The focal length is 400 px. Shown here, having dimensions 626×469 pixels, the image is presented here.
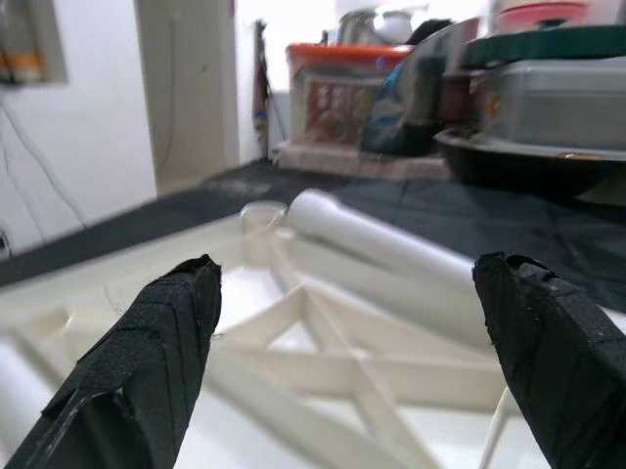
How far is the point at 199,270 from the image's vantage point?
9.3 centimetres

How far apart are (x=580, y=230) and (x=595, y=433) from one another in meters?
0.607

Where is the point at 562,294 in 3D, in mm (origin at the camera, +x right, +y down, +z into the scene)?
(48, 12, 75)

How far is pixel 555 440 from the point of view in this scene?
7.3cm

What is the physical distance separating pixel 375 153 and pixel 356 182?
34.6 centimetres

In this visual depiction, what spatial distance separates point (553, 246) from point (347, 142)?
711mm

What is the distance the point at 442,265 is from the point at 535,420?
24.1cm

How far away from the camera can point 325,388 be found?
0.232 meters

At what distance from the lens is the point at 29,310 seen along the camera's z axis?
0.274m

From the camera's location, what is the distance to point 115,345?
64 mm

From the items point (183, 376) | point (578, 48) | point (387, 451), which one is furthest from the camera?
point (578, 48)

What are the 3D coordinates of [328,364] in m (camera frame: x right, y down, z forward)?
(0.010, 0.081, 0.239)

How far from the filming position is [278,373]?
9.40 inches

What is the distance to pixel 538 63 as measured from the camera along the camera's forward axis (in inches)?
25.92

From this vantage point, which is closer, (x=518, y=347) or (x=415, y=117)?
(x=518, y=347)

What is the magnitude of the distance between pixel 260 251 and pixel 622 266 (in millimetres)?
418

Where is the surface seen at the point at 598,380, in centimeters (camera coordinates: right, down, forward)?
(4.5, 2.4, 6.3)

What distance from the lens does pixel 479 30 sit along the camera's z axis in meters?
1.095

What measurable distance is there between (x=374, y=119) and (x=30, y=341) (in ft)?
3.184

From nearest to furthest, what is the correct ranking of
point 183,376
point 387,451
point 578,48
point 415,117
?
point 183,376 → point 387,451 → point 578,48 → point 415,117

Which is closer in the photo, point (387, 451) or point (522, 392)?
point (522, 392)

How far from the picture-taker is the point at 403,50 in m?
1.012

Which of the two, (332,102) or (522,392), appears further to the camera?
(332,102)
